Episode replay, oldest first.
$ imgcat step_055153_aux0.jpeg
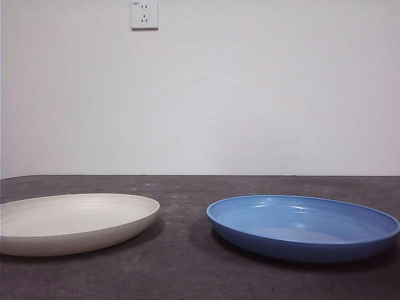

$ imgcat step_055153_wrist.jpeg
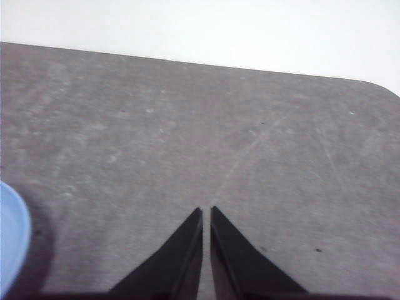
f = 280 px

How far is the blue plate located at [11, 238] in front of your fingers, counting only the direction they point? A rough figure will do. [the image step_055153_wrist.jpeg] ~0.08 metres
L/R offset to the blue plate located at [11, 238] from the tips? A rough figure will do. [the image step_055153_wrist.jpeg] left 0.16 metres
